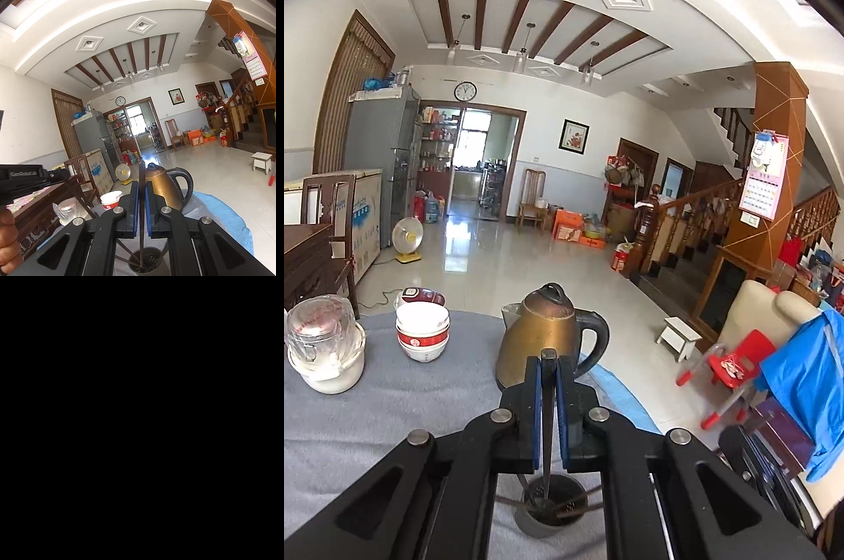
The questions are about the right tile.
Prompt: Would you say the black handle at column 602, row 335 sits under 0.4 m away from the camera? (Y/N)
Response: N

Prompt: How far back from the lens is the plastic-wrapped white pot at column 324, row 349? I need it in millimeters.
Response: approx. 293 mm

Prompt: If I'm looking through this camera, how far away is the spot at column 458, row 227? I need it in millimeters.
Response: approx. 3681 mm

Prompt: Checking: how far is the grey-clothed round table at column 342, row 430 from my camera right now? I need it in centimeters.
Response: approx. 27.3 cm

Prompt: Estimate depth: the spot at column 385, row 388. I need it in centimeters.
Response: approx. 39.9 cm

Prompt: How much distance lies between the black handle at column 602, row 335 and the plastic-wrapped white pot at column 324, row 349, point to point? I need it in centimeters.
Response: approx. 52.1 cm

